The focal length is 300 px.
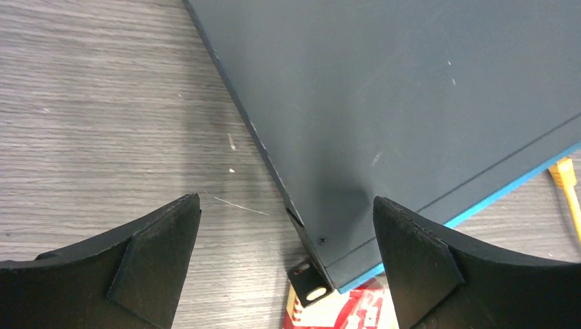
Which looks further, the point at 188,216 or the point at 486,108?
the point at 486,108

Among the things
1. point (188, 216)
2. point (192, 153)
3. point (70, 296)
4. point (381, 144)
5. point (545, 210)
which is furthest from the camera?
point (545, 210)

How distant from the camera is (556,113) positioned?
0.178 meters

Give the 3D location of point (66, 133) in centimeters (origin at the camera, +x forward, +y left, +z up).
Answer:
(16.2, 12.4, 1.8)

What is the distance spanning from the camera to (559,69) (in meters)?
0.175

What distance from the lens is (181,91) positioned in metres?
0.173

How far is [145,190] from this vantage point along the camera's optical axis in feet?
0.570

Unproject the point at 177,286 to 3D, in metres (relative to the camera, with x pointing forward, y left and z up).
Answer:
(0.121, 0.047, -0.050)

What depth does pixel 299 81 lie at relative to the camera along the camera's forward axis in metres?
0.143

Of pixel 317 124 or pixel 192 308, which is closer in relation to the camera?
pixel 317 124

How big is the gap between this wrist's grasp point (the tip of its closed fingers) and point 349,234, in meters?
0.039

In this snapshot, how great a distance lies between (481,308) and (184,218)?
109 mm

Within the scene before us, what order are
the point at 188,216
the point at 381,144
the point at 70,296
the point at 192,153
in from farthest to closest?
1. the point at 192,153
2. the point at 381,144
3. the point at 188,216
4. the point at 70,296

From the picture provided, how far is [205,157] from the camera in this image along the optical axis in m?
0.179

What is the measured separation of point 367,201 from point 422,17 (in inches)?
3.96

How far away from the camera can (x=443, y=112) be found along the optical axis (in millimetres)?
161

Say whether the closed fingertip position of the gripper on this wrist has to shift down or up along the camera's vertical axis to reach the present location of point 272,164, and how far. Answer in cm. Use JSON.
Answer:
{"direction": "up", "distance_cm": 1.9}

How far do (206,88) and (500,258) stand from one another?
160mm

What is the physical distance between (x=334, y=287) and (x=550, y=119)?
16.4 cm

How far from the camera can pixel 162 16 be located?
0.546ft

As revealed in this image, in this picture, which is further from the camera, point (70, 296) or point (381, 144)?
point (381, 144)

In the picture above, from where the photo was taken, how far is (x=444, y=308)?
0.271 ft

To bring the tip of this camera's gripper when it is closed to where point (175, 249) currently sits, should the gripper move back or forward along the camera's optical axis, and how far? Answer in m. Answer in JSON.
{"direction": "back", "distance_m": 0.030}

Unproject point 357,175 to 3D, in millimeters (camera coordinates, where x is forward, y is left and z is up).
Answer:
(154, -35, -5)

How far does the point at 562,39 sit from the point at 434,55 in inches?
3.43

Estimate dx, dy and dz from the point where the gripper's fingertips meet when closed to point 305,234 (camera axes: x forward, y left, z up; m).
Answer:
(0.003, -0.010, -0.017)

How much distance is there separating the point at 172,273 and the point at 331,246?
7.8cm
